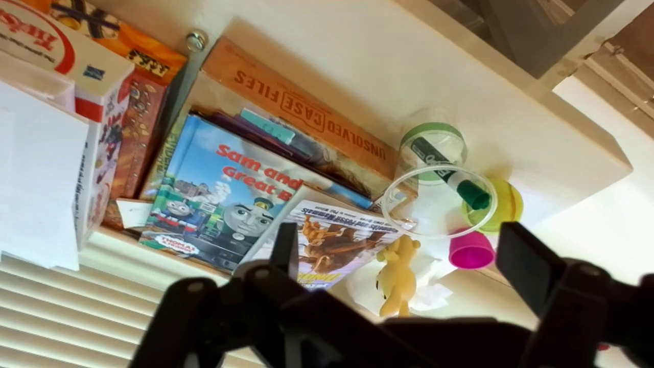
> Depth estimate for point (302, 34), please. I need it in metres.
0.326 m
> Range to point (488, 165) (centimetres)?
41.4 cm
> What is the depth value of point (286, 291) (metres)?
0.106 m
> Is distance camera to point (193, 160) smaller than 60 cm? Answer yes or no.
Yes
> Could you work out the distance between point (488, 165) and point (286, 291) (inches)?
14.4 in
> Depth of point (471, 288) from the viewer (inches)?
37.2 in
